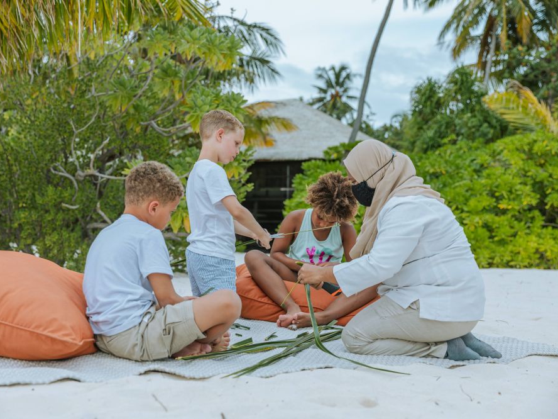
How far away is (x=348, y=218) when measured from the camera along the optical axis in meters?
4.54

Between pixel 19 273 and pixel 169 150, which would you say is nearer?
pixel 19 273

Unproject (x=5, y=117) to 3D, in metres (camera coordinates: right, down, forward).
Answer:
(-4.01, -1.35, 7.87)

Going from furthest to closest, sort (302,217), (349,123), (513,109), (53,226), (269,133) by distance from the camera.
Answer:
1. (349,123)
2. (269,133)
3. (513,109)
4. (53,226)
5. (302,217)

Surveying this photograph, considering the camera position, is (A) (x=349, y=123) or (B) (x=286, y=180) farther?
(A) (x=349, y=123)

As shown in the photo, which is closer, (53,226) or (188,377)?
(188,377)

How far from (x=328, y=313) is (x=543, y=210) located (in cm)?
661

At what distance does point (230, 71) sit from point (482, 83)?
10.9m

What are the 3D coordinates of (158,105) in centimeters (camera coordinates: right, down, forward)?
(-179, -154, 799)

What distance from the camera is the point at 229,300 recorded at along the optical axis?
291 cm

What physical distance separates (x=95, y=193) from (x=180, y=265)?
178 cm

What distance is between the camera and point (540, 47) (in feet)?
78.0

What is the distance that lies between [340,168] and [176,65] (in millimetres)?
3178

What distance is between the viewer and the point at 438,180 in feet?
31.3

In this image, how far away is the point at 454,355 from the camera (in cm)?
322

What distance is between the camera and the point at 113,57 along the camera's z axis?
317 inches

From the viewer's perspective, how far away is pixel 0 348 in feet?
9.49

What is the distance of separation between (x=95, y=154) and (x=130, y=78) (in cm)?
108

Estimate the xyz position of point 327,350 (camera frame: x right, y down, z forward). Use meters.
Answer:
(0.28, 0.82, 3.14)

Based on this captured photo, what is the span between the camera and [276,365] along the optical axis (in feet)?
9.73

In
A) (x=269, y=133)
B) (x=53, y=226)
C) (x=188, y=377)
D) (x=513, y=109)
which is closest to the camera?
(x=188, y=377)

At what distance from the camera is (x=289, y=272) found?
4630 millimetres

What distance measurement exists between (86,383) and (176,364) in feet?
1.66
